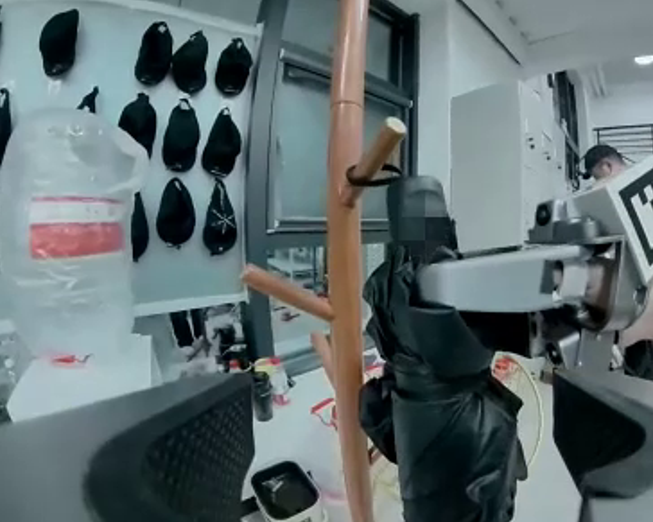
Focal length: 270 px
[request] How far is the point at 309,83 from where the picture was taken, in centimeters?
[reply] 120.7 centimeters
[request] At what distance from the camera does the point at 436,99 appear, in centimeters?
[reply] 131.9 centimeters
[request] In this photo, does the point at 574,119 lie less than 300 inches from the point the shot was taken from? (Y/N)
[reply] Y
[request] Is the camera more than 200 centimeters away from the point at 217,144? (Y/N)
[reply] N
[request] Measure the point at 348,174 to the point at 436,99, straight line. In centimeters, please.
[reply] 152.1 centimeters
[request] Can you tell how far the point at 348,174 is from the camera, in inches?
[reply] 8.7 inches
